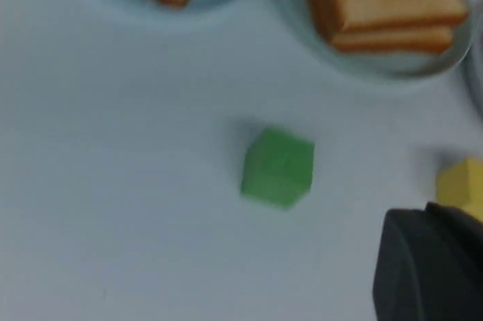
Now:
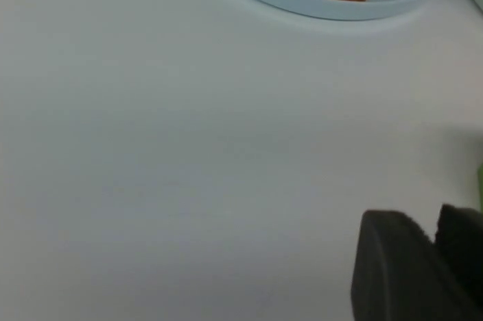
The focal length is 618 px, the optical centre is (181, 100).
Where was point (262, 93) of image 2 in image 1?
[96, 82]
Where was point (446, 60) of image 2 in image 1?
[244, 51]
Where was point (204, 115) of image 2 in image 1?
[49, 102]
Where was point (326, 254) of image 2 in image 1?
[125, 212]
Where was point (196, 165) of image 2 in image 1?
[38, 145]
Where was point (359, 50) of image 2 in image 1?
[178, 42]
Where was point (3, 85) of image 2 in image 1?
out of view
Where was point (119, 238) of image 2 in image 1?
out of view
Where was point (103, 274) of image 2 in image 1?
out of view
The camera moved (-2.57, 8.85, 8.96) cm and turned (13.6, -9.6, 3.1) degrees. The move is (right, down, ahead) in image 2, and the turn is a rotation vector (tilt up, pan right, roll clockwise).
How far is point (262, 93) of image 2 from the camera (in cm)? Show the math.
In image 1: (96, 82)
Lens distortion: small
Without the rotation = (96, 82) rotated by (-13.6, 9.6, -3.1) degrees = (203, 232)
Parallax in y = 232 - 93 = 139 px
Pixels from centre = 232 - 100 = 132 px
Depth = (focal length · move down - pixels from centre · move ahead) / parallax = (618 · 8.85 - 132 · 8.96) / 139 = (5469.3 - 1182.72) / 139 = 4286.58 / 139 = 30.8 cm
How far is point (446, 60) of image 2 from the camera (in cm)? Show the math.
In image 1: (244, 51)
Lens distortion: small
Without the rotation = (244, 51) rotated by (-13.6, 9.6, -3.1) degrees = (354, 193)
Parallax in y = 193 - 60 = 133 px
Pixels from centre = 193 - 100 = 93 px
Depth = (focal length · move down - pixels from centre · move ahead) / parallax = (618 · 8.85 - 93 · 8.96) / 133 = (5469.3 - 833.28) / 133 = 4636.02 / 133 = 34.9 cm
